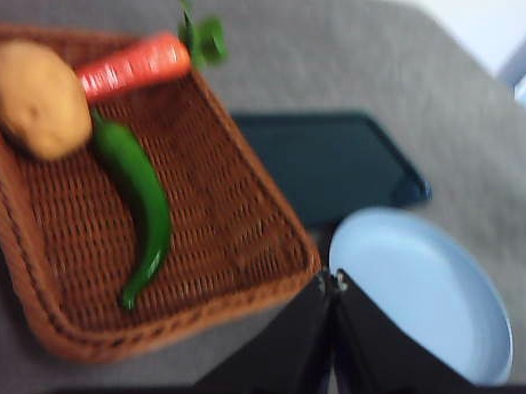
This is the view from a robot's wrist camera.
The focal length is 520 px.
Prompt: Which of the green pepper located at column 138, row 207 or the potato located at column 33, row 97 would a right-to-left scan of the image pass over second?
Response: the potato

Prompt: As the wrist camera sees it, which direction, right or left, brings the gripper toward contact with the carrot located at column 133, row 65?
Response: left

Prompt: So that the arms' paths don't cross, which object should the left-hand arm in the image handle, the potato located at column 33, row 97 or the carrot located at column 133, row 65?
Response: the potato

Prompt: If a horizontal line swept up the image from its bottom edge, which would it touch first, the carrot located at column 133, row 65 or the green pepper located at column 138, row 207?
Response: the green pepper

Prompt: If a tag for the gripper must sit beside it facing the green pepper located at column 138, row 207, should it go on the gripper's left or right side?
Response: left

